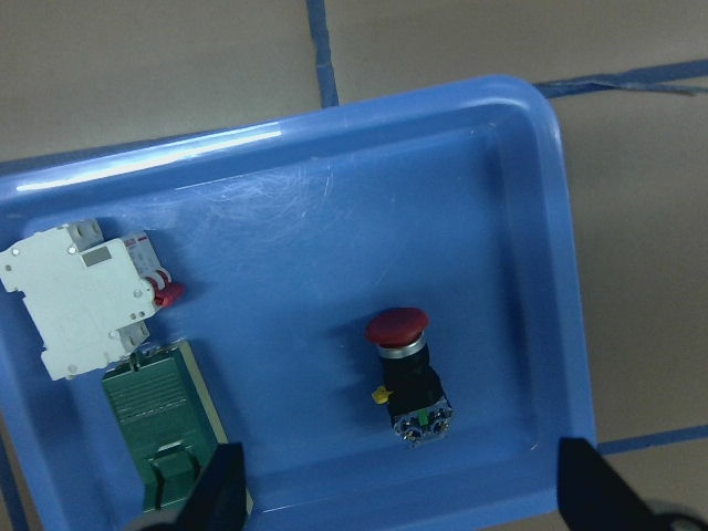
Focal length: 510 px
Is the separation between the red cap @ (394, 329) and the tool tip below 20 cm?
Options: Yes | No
Yes
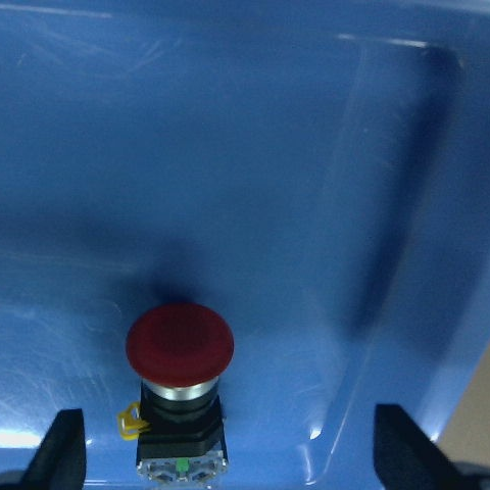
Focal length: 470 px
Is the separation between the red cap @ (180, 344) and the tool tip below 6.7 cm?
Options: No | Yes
Yes
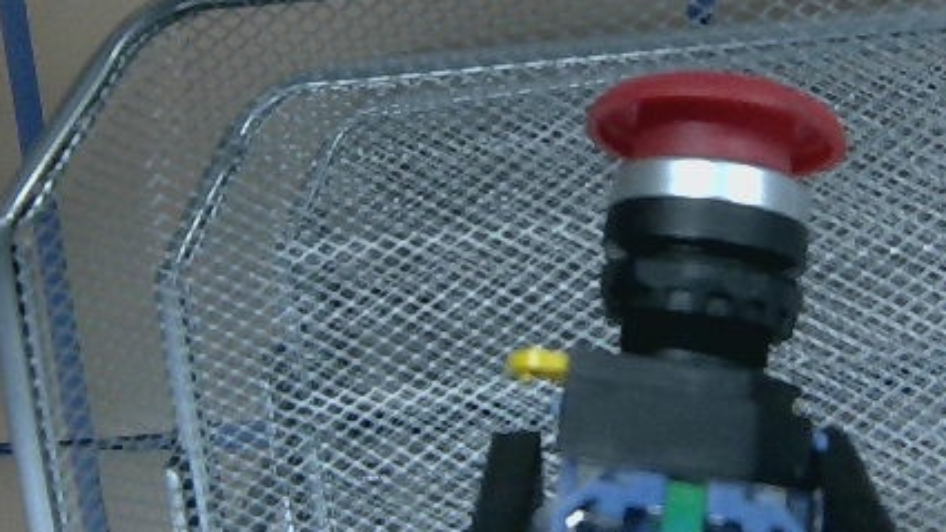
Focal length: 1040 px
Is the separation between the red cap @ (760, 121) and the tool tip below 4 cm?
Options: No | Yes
No
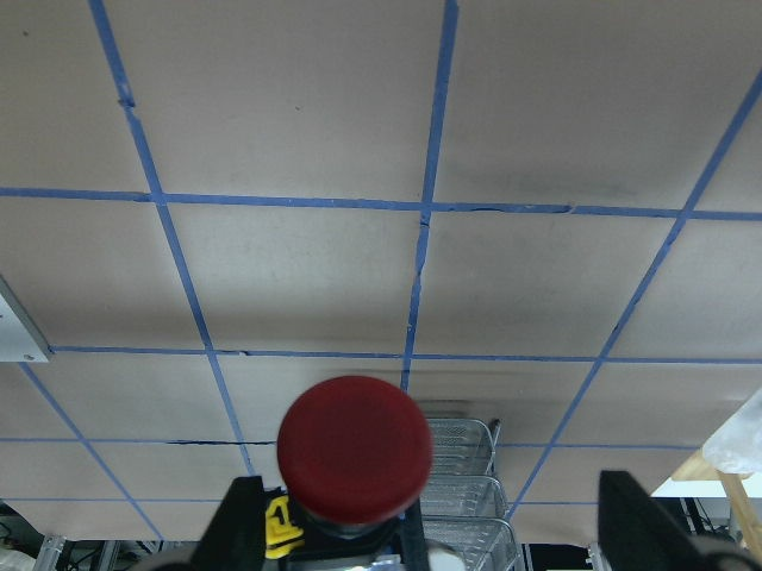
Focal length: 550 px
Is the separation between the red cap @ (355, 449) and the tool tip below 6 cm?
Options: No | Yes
Yes
